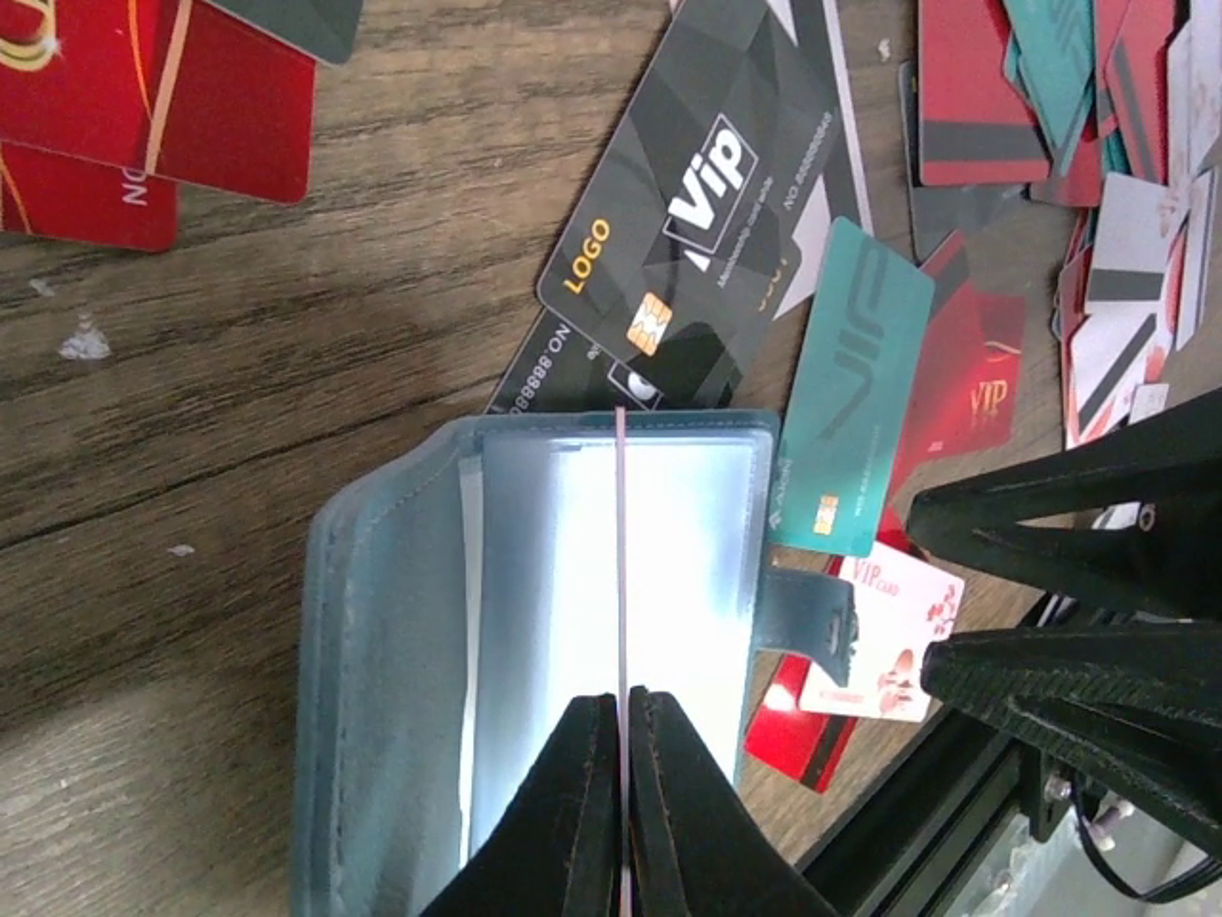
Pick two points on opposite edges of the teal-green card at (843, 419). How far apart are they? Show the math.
Physical size ≈ 8.6 cm
Edges: (812, 550), (886, 247)
Size in the image = sqrt((886 - 812)^2 + (550 - 247)^2) = 312 px
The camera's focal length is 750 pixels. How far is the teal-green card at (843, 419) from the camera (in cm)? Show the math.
Distance from the camera = focal length * physical size / size in the image = 750 * 8.6 / 312 = 20.7 cm
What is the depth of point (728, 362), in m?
0.173
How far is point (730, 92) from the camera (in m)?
0.159
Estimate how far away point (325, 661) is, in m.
0.108
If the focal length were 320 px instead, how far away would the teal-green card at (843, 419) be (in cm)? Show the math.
Distance from the camera = focal length * physical size / size in the image = 320 * 8.6 / 312 = 8.8 cm
